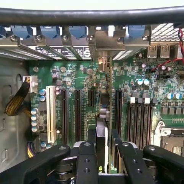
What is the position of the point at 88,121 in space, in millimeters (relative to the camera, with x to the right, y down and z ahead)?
(-6, 47, 236)

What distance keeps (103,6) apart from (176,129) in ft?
0.716

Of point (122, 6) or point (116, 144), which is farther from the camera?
point (116, 144)

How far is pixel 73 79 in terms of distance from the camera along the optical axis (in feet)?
0.759

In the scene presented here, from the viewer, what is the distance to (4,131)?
0.181 m

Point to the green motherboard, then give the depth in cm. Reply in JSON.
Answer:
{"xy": [76, 76], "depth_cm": 23.1}

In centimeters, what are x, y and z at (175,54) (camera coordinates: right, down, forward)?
(11.2, -5.0, 20.3)

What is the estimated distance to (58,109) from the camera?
23.4 cm

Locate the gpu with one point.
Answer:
(101, 111)

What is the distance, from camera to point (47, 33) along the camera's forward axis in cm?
10.6

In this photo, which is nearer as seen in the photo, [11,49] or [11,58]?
[11,49]

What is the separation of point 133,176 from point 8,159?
0.183 metres

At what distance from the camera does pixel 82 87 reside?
0.232m

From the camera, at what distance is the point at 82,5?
0.241 feet

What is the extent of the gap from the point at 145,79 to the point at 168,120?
7.5cm

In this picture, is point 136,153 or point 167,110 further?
point 167,110

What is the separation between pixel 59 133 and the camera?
0.235m

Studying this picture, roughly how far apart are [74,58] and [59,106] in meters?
0.076

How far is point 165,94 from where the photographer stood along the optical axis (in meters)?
0.229
